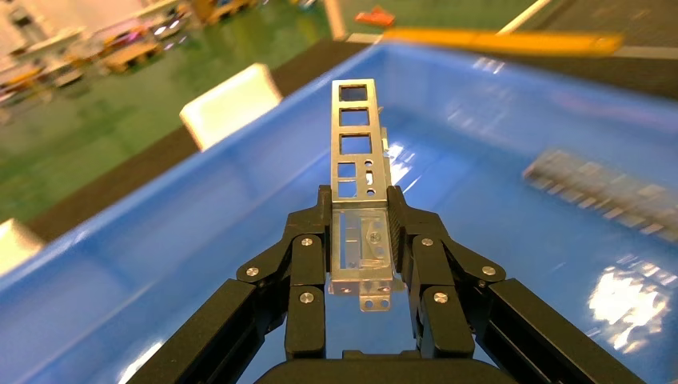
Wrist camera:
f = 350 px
(1) Guess how far the surface at x=102, y=58 is from the lens. A rough figure will do.
Solution: Approximately 423 centimetres.
(2) Which sits further from the lens, the surface at x=55, y=341 or the surface at x=647, y=337?
Solution: It would be the surface at x=55, y=341.
(3) I'd like to know the distance between the surface at x=102, y=58 and the surface at x=455, y=15. A rough figure will do.
Solution: Around 411 centimetres.
(4) From where this photo was taken, how far away is the surface at x=89, y=49? A rough figure will do.
Solution: Approximately 412 centimetres.
(5) whether the surface at x=620, y=150 is farther from the viewer than the surface at x=455, y=15
(yes/no)
Solution: No
(6) Can you estimate how far the surface at x=55, y=341 is from the surface at x=647, y=337? A rough figure will do.
Solution: I get 38 centimetres.
(7) Determine the distance from the surface at x=620, y=150 to the surface at x=217, y=257. A rough figure will do.
Solution: They're about 32 centimetres apart.
